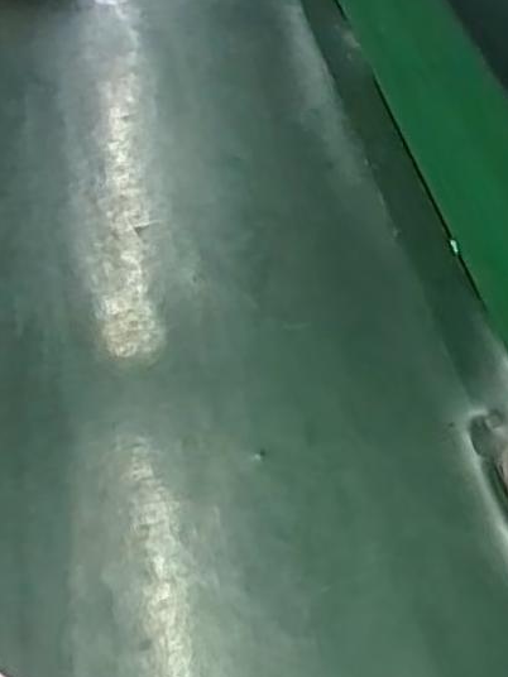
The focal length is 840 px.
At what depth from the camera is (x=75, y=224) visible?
619 millimetres

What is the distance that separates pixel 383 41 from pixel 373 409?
43.9 centimetres

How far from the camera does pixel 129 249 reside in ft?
1.991

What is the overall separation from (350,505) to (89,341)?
0.641 ft

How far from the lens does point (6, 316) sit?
554 millimetres

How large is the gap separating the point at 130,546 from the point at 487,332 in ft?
0.876

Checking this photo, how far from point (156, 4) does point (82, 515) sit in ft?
1.811

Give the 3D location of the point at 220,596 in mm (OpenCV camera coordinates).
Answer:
(-17, 131, 454)

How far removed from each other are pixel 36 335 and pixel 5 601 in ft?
0.554

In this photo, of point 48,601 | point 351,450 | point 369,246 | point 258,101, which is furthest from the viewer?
point 258,101

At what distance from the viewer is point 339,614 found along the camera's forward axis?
450 millimetres

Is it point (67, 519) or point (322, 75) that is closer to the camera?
point (67, 519)

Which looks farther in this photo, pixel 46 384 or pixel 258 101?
pixel 258 101

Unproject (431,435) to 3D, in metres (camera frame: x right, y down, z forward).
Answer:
(0.108, 0.057, 0.517)

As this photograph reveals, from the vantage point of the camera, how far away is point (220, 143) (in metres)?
0.681

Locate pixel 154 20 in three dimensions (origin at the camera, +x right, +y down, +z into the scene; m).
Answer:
(-0.097, -0.311, 0.800)

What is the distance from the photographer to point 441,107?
0.803 m

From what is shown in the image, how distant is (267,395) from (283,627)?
140 millimetres

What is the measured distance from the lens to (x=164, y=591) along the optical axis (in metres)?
0.453

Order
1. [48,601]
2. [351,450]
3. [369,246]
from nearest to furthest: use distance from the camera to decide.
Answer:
[48,601] → [351,450] → [369,246]

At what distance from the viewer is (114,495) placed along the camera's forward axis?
48.2 cm

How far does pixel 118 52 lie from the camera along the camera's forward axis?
0.759 m

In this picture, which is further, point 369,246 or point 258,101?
point 258,101
